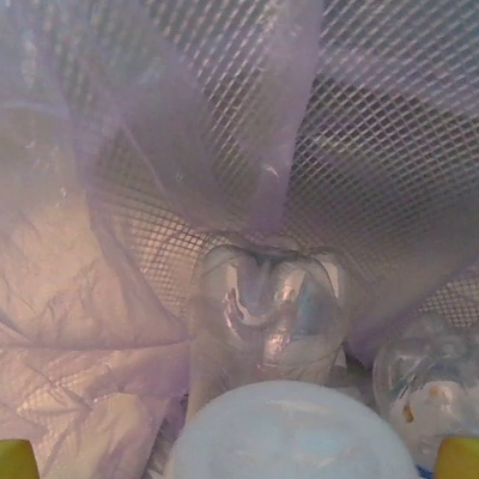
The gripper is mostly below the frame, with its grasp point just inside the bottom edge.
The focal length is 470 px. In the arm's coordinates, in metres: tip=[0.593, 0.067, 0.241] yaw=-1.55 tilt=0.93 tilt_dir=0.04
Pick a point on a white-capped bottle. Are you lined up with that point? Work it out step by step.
White-capped bottle: at (296, 476)
Where the gripper would land if it went straight down: (235, 464)
Error right in the picture ≈ 0.012 m
Error up in the picture ≈ -0.002 m
Picture right, in the arm's axes = (cos(yaw), sin(yaw)) = (cos(-1.55), sin(-1.55)) = (0.021, -1.000)
Picture up, in the arm's axes = (-sin(yaw), cos(yaw)) = (1.000, 0.021)
Move = error right × picture right + error up × picture up = 0.012 × (0.021, -1.000) + (-0.002) × (1.000, 0.021) = (-0.002, -0.012) m
New position = tip + move = (0.593, 0.067) + (-0.002, -0.012) = (0.591, 0.055) m
Length of the move = √((-0.002)² + (-0.012)²) = 0.012 m
Lined up (within 0.02 m)? 0.012 < 0.02, so yes
